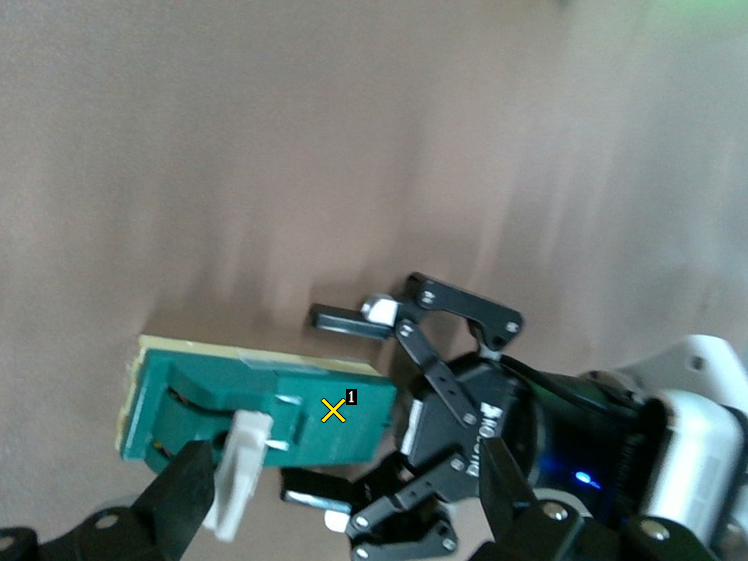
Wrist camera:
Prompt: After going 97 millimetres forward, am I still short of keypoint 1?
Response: No

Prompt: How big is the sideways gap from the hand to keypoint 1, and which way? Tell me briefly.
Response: About 9 millimetres to the left, I think.

